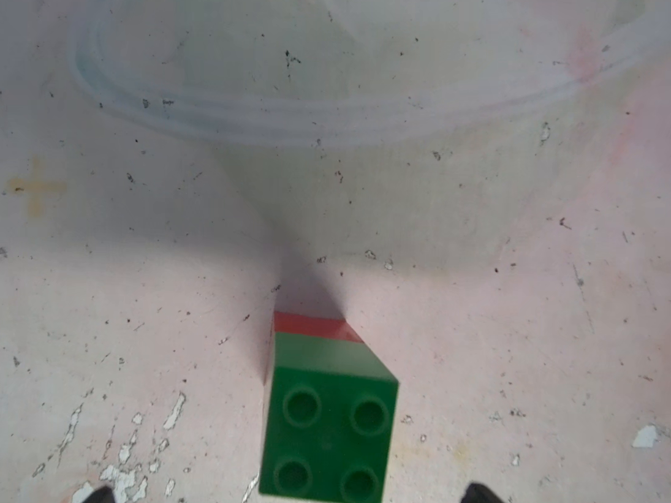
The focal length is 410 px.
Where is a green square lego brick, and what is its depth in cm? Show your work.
Pixel: (332, 389)
Edge pixels: (266, 413), (392, 427)
Span in pixels = √((392 − 266)² + (427 − 413)²) = 127 px
True span ≈ 3.0 cm
Depth = focal length × true span / span in pixels = 410 × 3.0 / 127 = 9.7 cm
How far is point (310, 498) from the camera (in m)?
0.100
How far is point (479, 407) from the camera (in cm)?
18.2
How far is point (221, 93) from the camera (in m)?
0.173
